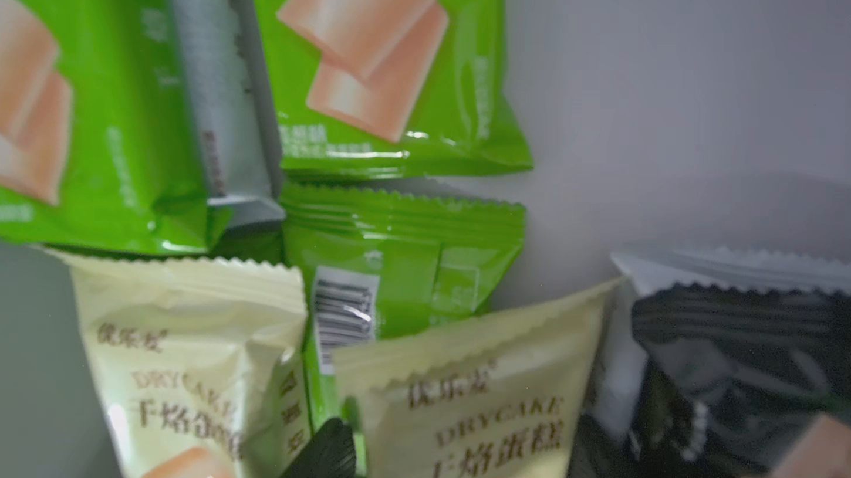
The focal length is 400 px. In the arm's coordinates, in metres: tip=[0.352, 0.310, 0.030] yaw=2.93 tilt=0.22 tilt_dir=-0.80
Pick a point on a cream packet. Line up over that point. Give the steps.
Cream packet: pixel (471, 423)
Going straight down, the gripper lands at: (464, 417)
Offset right in the picture ≈ 0.004 m
Offset up in the picture ≈ 0.018 m
Picture right, in the arm's axes = (cos(yaw), sin(yaw)) = (cos(2.93), sin(2.93)) = (-0.978, 0.210)
Picture up, in the arm's axes = (-sin(yaw), cos(yaw)) = (-0.210, -0.978)
Move = offset right × picture right + offset up × picture up = 0.004 × (-0.978, 0.210) + 0.018 × (-0.210, -0.978) = (-0.008, -0.017) m
New position = tip + move = (0.352, 0.310) + (-0.008, -0.017) = (0.344, 0.293) m
Length of the move = √((-0.008)² + (-0.017)²) = 0.019 m
Lined up before moving (within 0.02 m)? 0.019 < 0.02, so yes
